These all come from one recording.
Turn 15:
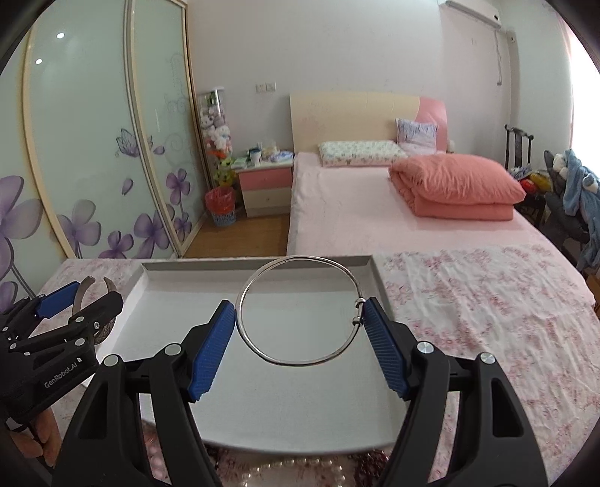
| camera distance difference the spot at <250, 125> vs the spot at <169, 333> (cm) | 168 |
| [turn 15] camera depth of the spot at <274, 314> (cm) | 25 |
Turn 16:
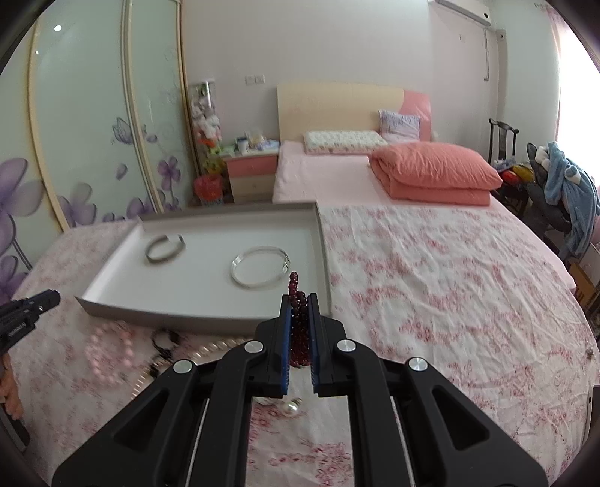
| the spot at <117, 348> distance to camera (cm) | 18 |
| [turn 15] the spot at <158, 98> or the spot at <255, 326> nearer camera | spot at <255, 326> |
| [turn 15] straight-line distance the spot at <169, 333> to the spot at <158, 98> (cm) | 175 |
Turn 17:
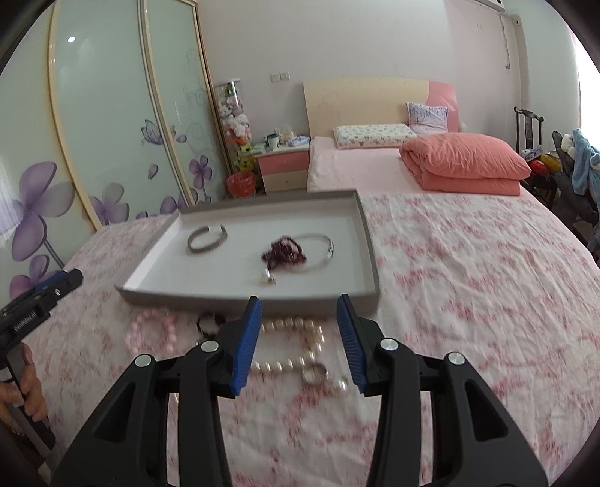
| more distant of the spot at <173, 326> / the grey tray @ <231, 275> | grey tray @ <231, 275> |
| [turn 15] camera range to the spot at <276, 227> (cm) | 186 |
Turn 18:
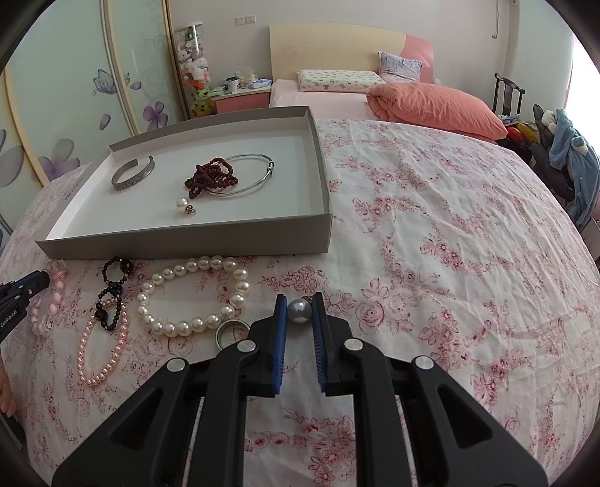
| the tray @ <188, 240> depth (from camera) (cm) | 13 |
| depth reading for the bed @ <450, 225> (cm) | 17 |
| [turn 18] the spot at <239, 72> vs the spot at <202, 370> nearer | spot at <202, 370> |
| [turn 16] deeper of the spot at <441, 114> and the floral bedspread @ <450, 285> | spot at <441, 114> |
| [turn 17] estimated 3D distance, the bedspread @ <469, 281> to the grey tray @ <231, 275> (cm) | 29 |
